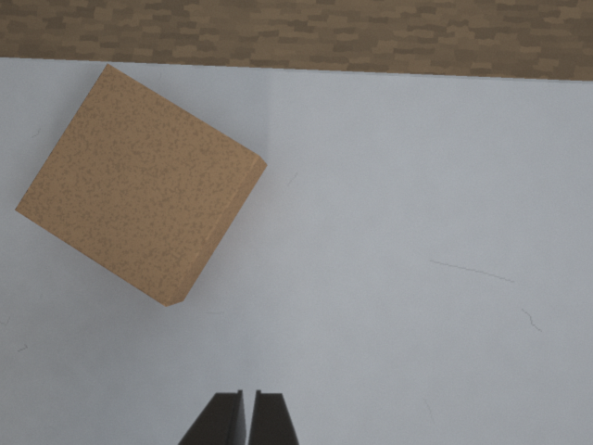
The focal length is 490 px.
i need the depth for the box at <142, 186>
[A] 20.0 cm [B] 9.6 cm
[A]
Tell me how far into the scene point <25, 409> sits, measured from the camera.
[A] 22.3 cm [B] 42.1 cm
[A]
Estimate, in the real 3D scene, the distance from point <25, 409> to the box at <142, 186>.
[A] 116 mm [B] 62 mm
[A]
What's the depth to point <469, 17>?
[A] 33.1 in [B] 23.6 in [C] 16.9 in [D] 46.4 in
[A]
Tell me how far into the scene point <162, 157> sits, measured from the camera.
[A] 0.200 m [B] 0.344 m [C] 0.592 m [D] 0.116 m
[A]
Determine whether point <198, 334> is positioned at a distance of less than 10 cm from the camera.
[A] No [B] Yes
[A]
